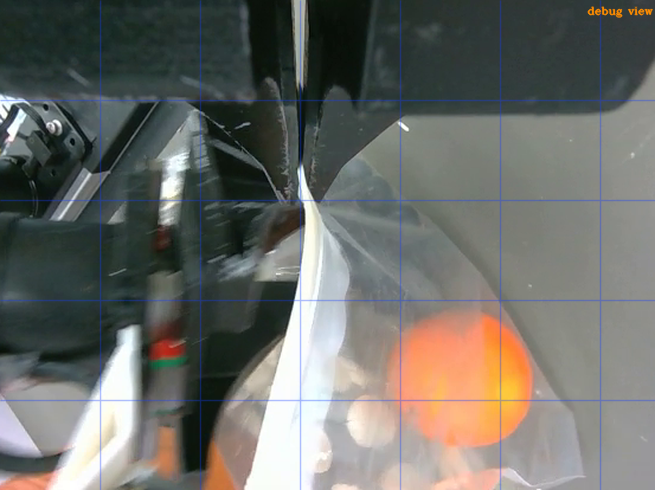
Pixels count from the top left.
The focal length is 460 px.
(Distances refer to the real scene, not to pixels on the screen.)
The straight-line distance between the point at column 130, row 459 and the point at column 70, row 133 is 36.2 centimeters.
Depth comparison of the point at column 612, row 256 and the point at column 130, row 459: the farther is the point at column 612, row 256.
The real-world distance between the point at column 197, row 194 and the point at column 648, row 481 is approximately 30.9 centimeters.
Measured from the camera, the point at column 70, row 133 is 38.4 centimeters away.
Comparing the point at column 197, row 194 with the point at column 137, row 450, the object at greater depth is the point at column 197, row 194.
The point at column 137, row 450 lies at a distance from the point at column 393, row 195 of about 22.3 centimeters.
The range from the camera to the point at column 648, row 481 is 27.7 centimeters.
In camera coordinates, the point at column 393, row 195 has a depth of 29.7 centimeters.
